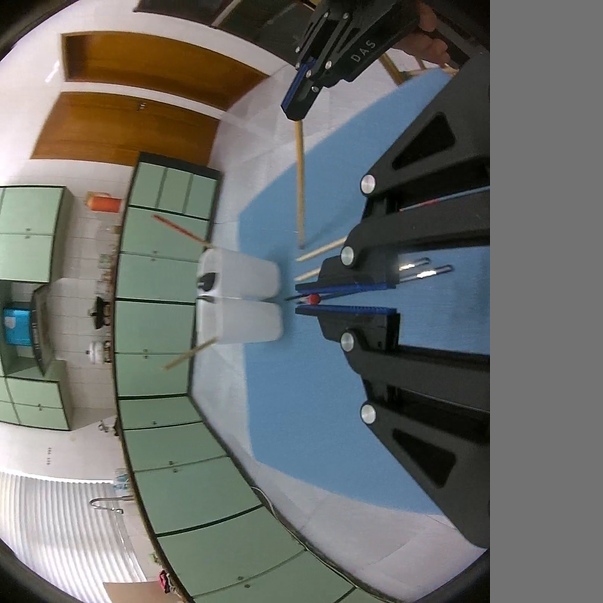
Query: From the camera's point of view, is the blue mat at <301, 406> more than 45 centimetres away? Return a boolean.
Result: false
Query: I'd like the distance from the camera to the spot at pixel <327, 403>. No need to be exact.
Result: around 30 centimetres
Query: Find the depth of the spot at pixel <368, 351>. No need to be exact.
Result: around 7 centimetres
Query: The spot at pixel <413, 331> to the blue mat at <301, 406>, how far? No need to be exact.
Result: around 21 centimetres
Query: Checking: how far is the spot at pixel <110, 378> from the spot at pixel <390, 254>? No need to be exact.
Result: around 282 centimetres
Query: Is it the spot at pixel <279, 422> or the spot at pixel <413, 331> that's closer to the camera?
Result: the spot at pixel <413, 331>
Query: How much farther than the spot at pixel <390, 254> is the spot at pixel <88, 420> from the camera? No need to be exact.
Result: around 183 centimetres
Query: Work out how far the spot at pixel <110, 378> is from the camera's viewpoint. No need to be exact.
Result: around 220 centimetres
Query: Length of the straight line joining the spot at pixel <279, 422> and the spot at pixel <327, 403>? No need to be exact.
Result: around 12 centimetres
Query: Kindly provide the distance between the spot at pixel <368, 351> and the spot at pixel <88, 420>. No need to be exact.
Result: around 290 centimetres
